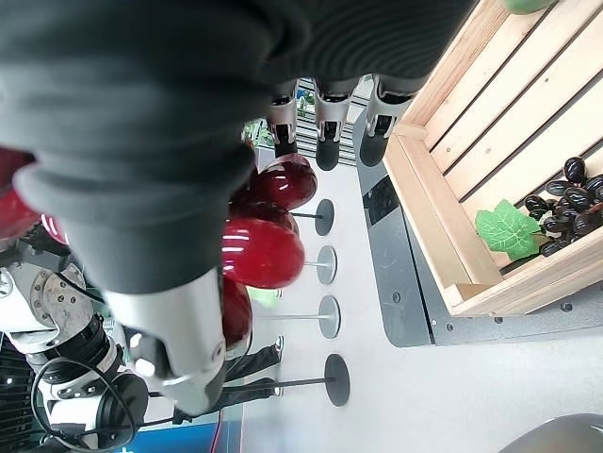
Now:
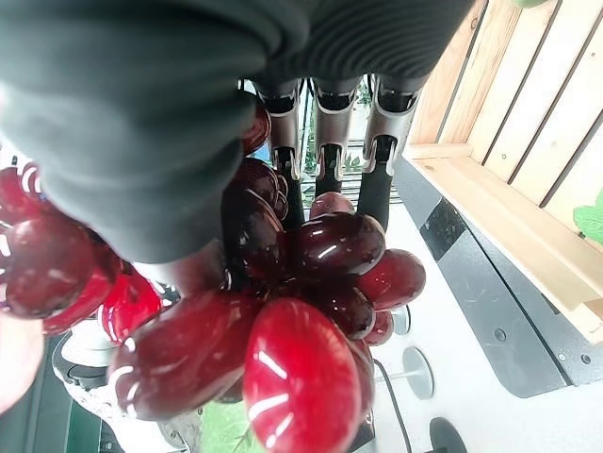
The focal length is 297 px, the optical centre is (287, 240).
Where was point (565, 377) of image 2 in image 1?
[431, 337]
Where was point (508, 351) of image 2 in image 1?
[397, 311]
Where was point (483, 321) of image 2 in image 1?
[387, 284]
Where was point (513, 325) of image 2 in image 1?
[408, 292]
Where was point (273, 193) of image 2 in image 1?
hidden
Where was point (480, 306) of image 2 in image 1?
[389, 272]
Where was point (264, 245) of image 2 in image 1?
moved
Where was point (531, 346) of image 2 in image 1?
[415, 311]
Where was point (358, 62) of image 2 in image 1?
on the gripper
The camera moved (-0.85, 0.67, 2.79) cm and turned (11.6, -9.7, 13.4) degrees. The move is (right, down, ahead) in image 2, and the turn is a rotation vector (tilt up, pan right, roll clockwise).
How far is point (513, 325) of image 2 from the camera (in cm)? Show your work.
Same point in image 1: (408, 292)
Lens distortion: small
With the camera's turn undone = (408, 292) rotated by (-11.6, 9.7, -13.4) degrees = (498, 324)
Shift in x = 498 - 513 = -15 px
Pixels from centre = 498 - 287 = 211 px
Depth = (focal length * move right - pixels from centre * move ahead) / shift = (297 * (-0.85) - 211 * 2.79) / (-15) = (-252.45 - 588.69) / (-15) = -841.14 / (-15) = 56.1 cm
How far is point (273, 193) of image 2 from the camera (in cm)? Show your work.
Same point in image 1: hidden, so can't triangulate
Depth by eye ~ 11.3 cm
